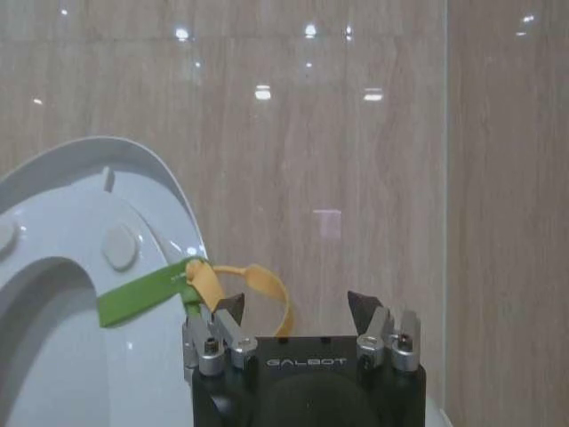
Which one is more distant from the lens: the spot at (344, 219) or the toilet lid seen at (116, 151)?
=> the spot at (344, 219)
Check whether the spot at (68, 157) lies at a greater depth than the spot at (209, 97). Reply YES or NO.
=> NO
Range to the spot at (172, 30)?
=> 59.6 centimetres
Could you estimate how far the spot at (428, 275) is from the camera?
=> 53.9 centimetres
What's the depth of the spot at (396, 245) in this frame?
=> 54.6 centimetres
